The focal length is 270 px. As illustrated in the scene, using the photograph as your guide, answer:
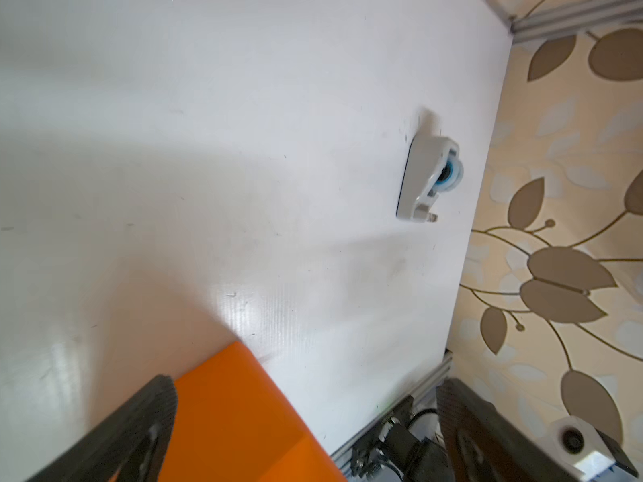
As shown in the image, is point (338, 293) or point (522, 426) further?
point (522, 426)

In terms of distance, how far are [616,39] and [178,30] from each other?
72.6 centimetres

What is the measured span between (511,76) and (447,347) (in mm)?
651

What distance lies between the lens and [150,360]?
224 millimetres

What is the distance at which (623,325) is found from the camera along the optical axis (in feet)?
1.733

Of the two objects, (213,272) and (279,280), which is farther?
(279,280)

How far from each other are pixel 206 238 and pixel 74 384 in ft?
0.452

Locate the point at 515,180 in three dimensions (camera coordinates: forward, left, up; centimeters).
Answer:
(62.7, -43.8, 12.8)

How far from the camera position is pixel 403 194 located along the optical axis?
1.339 ft

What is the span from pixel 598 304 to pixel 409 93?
55.2 centimetres

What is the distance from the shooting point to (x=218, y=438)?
0.183 metres

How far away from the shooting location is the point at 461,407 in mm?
84

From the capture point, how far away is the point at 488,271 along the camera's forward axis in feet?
2.255

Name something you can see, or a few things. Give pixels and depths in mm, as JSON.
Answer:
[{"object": "paper", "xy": [241, 417], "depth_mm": 194}]

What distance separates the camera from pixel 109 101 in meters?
0.169

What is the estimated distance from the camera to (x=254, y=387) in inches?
8.48

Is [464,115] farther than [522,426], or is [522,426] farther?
[522,426]

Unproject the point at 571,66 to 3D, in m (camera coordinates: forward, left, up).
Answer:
(0.543, -0.485, 0.319)
